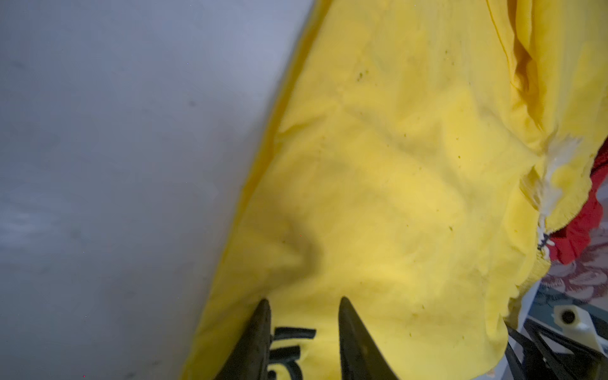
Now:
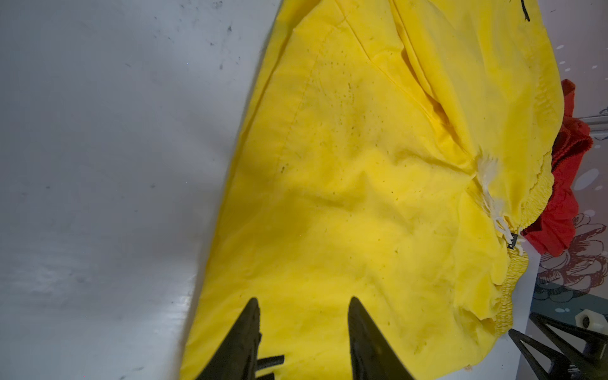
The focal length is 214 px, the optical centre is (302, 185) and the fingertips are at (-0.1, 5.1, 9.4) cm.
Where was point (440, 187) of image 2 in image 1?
[505, 166]
